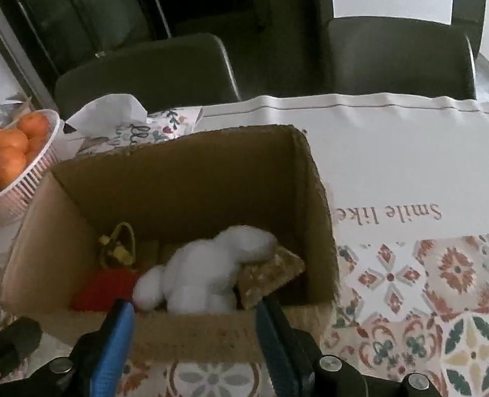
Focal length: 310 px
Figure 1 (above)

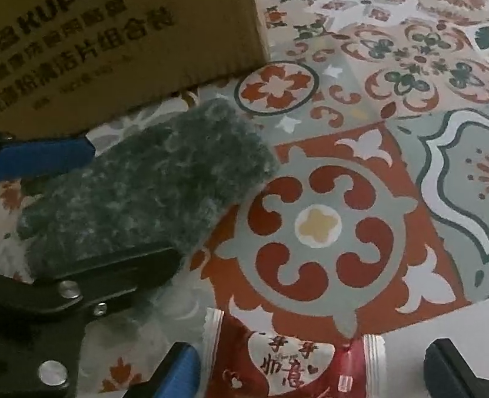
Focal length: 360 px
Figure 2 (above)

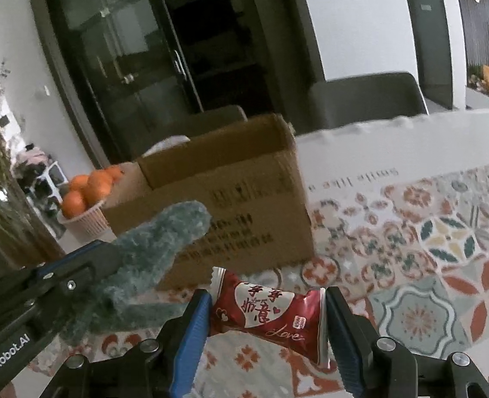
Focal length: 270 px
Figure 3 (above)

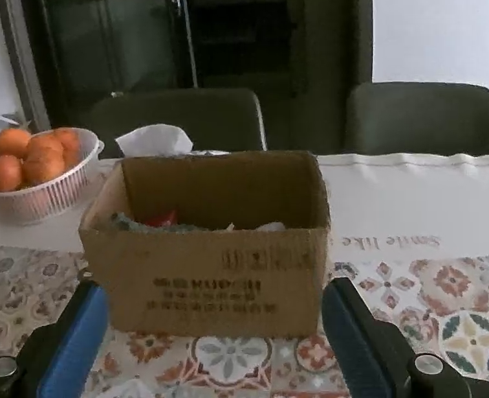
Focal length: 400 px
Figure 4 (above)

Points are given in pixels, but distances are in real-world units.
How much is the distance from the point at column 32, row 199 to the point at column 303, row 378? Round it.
roughly 50 cm
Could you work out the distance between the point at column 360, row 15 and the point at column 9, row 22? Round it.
Estimated: 148 cm.
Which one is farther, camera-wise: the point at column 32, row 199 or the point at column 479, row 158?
The point at column 479, row 158, by depth.
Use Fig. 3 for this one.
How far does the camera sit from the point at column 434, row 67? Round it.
Around 216 cm.
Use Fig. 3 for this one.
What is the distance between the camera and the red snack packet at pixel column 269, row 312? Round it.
Estimated at 10 cm.
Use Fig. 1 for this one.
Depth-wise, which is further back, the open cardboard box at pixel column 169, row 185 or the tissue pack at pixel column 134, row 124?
My answer is the tissue pack.
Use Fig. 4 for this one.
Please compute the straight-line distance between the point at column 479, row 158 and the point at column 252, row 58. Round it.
Approximately 118 cm.
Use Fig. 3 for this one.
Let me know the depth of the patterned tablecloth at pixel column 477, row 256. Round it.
Close to 23 cm.
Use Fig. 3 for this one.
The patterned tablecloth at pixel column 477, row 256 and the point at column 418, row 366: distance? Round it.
It's about 29 cm.
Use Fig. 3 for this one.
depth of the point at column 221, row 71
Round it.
Close to 149 cm.
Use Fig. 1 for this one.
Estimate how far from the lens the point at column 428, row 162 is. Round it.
39 cm, roughly.
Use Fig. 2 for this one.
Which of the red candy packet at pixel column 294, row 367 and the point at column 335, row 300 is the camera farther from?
The point at column 335, row 300 is further away.
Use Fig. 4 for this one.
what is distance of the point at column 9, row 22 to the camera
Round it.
I'd say 142 cm.
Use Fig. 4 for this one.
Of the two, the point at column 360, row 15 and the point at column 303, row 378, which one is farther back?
The point at column 360, row 15, I'd say.
